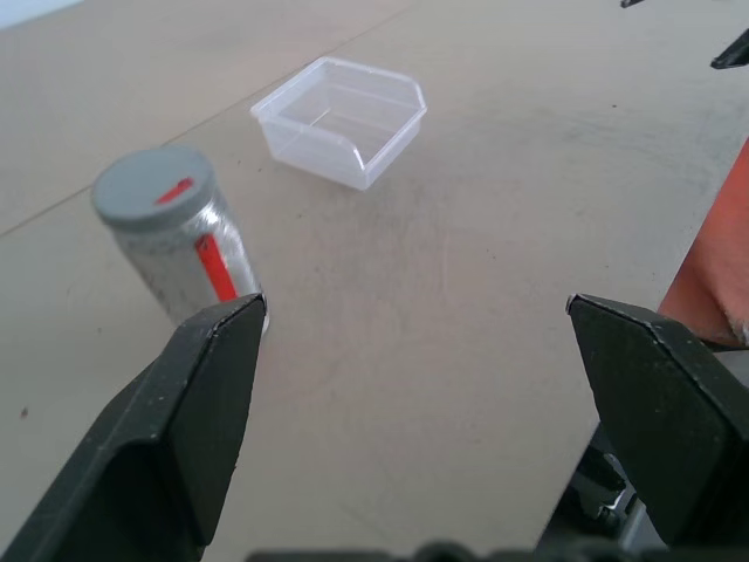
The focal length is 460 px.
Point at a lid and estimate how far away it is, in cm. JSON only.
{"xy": [152, 190], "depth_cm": 18.6}
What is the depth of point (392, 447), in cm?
21.9
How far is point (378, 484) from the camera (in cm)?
20.8
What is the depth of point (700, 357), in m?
0.070
